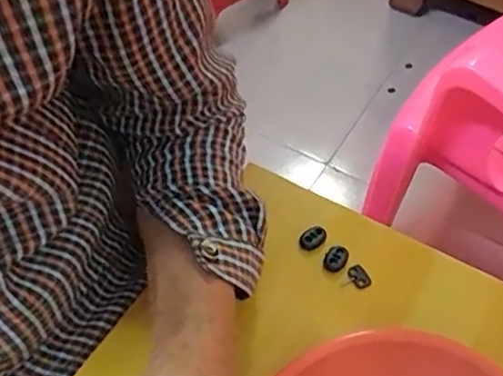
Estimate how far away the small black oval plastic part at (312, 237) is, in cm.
43.3
